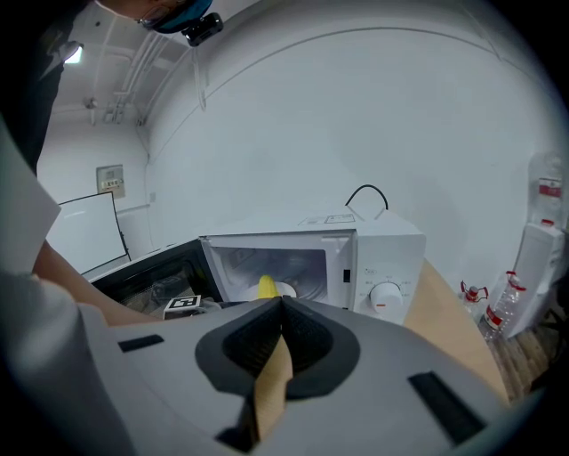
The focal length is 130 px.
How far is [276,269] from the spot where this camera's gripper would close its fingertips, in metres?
0.382

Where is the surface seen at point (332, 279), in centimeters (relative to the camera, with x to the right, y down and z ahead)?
(7.0, 7.5, 18.5)

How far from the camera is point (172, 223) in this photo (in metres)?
1.422

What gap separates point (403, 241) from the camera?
0.357 feet

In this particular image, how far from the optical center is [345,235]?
16.1cm

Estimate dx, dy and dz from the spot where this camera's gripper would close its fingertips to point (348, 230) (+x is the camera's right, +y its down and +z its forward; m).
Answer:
(0.086, -0.051, 0.051)

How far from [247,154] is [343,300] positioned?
0.877m

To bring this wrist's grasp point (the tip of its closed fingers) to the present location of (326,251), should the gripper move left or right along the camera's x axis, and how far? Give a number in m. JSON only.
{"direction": "right", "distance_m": 0.065}

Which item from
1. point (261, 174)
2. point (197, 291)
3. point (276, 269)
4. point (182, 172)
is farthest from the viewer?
point (182, 172)

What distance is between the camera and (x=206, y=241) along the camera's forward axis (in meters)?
0.287

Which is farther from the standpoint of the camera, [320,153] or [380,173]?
[320,153]

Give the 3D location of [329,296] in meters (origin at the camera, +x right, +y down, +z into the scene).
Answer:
(0.072, 0.109, 0.196)

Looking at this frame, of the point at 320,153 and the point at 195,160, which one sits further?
the point at 195,160

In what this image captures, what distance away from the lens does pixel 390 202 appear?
534 millimetres

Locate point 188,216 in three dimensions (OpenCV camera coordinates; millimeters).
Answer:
(-979, -117, 1205)

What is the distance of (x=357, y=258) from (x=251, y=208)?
0.800 meters

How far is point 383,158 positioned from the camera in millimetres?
495

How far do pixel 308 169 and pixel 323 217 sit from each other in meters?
0.505

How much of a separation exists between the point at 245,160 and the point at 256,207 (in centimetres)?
30.6

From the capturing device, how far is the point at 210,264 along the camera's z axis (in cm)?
29.7

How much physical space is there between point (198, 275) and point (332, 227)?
0.308 meters

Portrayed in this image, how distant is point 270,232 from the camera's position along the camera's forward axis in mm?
210

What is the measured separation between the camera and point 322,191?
65.4 cm

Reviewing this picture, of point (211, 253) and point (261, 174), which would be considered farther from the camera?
point (261, 174)

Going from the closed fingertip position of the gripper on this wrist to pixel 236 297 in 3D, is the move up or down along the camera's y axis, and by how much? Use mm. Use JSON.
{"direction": "down", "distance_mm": 136}

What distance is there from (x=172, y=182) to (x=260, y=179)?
1222 mm

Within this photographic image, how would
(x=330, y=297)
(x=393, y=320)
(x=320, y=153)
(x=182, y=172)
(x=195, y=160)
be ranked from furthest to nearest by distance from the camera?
(x=182, y=172)
(x=195, y=160)
(x=320, y=153)
(x=330, y=297)
(x=393, y=320)
